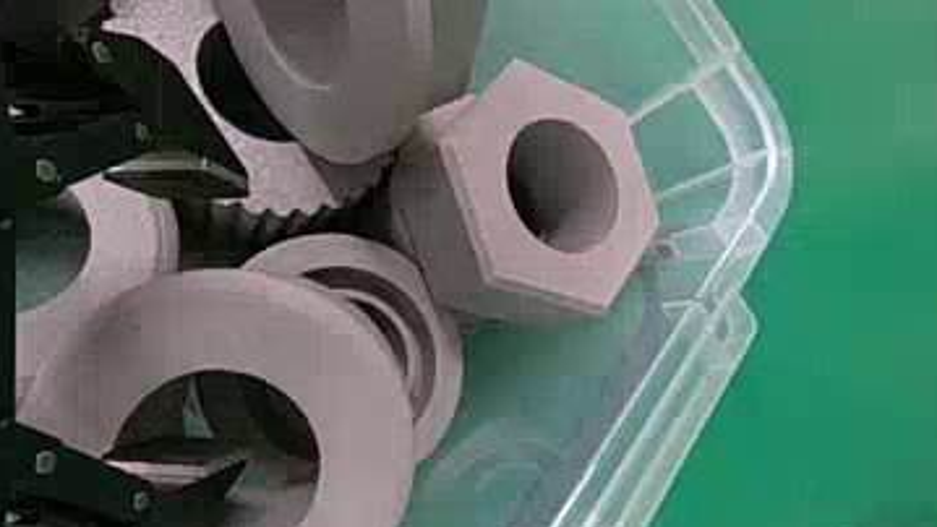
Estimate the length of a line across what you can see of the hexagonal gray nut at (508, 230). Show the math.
Real size ≈ 9.5 cm
Opposite edges: (468, 311), (579, 89)
Size in the image = √((579 − 468)² + (311 − 89)²) = 248 px
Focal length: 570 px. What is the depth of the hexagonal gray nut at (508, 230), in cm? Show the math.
Distance = focal length × real size / size in the image = 570 × 9.5 / 248 = 21.8 cm
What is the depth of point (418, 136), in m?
0.218
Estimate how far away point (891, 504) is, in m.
0.450
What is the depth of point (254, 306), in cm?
14.1
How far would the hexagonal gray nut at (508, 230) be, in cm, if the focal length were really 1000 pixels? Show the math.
Distance = focal length × real size / size in the image = 1000 × 9.5 / 248 = 38.3 cm
